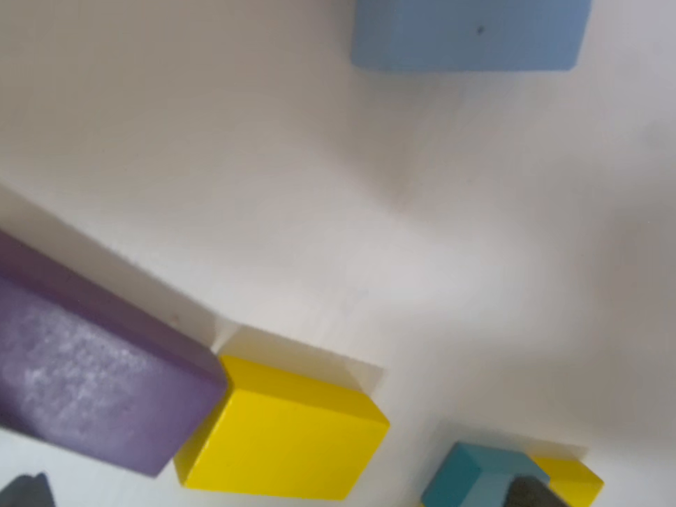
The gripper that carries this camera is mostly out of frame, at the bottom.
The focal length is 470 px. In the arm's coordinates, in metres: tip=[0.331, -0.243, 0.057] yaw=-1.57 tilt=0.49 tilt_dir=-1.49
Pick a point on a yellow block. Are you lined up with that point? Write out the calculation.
Yellow block: at (290, 436)
Where the gripper would land: (231, 417)
Offset right in the image ≈ 0.016 m
Offset up in the image ≈ -0.014 m
Image right, in the arm's axes = (cos(yaw), sin(yaw)) = (cos(-1.57), sin(-1.57)) = (0.001, -1.000)
Image up, in the arm's axes = (-sin(yaw), cos(yaw)) = (1.000, 0.001)
Move = offset right × image right + offset up × image up = 0.016 × (0.001, -1.000) + (-0.014) × (1.000, 0.001) = (-0.014, -0.016) m
New position = tip + move = (0.331, -0.243) + (-0.014, -0.016) = (0.317, -0.259) m
Distance to move = √((-0.014)² + (-0.016)²) = 0.021 m
Lined up (within 0.02 m)? 0.021 ≥ 0.02, so no
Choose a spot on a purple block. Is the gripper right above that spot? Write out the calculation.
Purple block: at (25, 349)
Where the gripper would land: (231, 417)
Offset right in the image ≈ -0.039 m
Offset up in the image ≈ 0.030 m
Image right, in the arm's axes = (cos(yaw), sin(yaw)) = (cos(-1.57), sin(-1.57)) = (0.001, -1.000)
Image up, in the arm's axes = (-sin(yaw), cos(yaw)) = (1.000, 0.001)
Move = offset right × image right + offset up × image up = -0.039 × (0.001, -1.000) + 0.030 × (1.000, 0.001) = (0.030, 0.039) m
New position = tip + move = (0.331, -0.243) + (0.030, 0.039) = (0.361, -0.204) m
Distance to move = √(0.030² + 0.039²) = 0.049 m
Lined up (within 0.02 m)? 0.049 ≥ 0.02, so no
